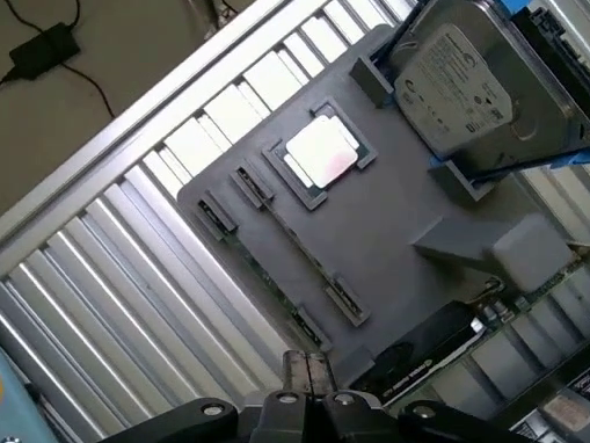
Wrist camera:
1. Relative to the spot at x=566, y=84, how far back does the spot at x=386, y=55 sit?
[a] 0.311m [b] 0.104m [c] 0.150m [d] 0.216m
b
2. Compute the depth of the spot at x=55, y=223 in camera coordinates.
[a] 0.100m [b] 0.346m [c] 0.186m
b
3. What's the distance to the spot at x=233, y=45 from the camera position?
[a] 0.353m [b] 1.697m [c] 0.596m [d] 1.006m
a
4. How far off is the spot at x=370, y=135 from whoever took this picture?
[a] 0.624m [b] 0.193m [c] 0.347m
c
